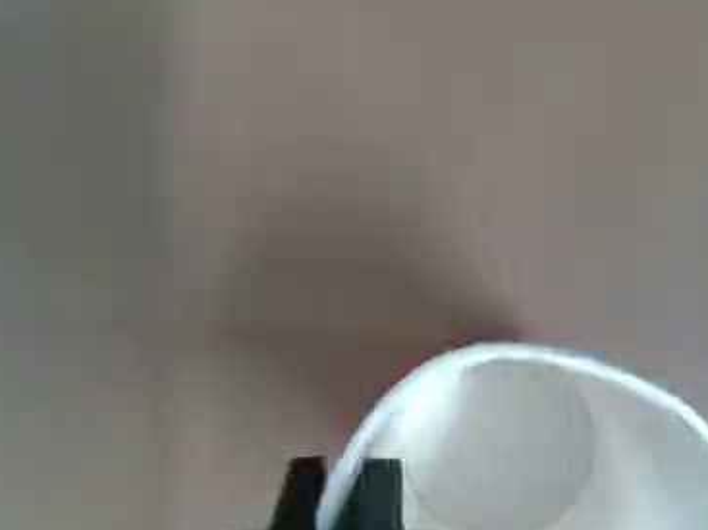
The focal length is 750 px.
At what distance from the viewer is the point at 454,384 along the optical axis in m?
0.20

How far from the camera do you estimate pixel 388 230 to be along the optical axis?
210 mm

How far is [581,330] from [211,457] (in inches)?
4.31

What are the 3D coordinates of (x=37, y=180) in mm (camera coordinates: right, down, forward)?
(-89, -24, 214)

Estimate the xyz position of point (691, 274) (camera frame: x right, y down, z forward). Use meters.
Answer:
(0.096, 0.003, 0.207)

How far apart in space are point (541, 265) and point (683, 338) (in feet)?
0.15

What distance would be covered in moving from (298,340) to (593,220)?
9.0cm

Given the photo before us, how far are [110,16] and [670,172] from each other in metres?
0.17

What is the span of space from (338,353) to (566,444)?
0.07 m

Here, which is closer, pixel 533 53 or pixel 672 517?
pixel 672 517

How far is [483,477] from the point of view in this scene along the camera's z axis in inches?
8.01

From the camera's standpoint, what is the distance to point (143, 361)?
0.700ft

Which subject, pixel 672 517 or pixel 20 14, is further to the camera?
pixel 20 14

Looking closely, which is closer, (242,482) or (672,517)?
(672,517)

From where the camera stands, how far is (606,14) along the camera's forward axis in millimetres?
207

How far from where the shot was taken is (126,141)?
0.21 m

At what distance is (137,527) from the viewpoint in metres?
0.21

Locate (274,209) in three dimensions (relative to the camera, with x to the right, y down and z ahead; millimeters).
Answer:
(-22, -16, 212)

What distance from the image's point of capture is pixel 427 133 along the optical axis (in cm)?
21.0

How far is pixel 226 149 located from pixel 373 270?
5.4 centimetres

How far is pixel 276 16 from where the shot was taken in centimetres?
21.1
